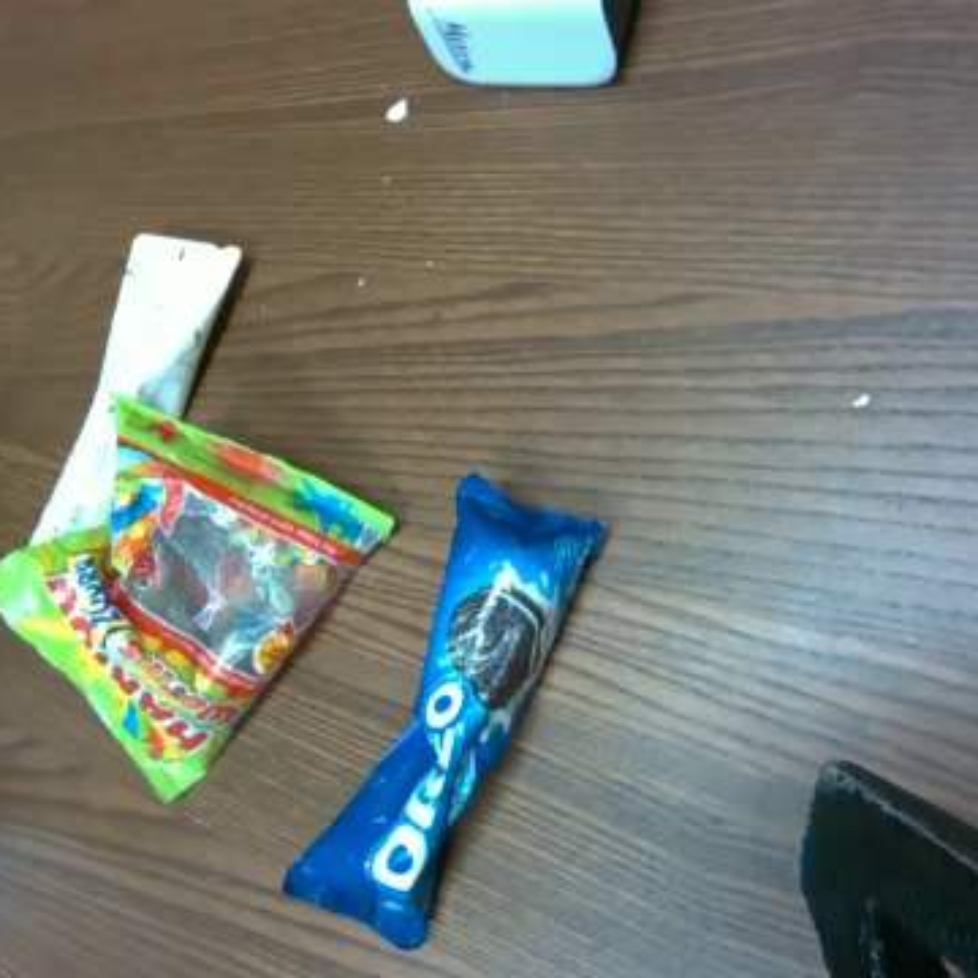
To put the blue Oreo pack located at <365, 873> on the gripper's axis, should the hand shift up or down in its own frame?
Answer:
down
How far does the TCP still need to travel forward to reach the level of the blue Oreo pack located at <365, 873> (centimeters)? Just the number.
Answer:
17.2
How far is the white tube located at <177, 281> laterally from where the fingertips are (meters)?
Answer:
0.108 to the left
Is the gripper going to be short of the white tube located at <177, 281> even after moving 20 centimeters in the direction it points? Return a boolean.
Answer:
true
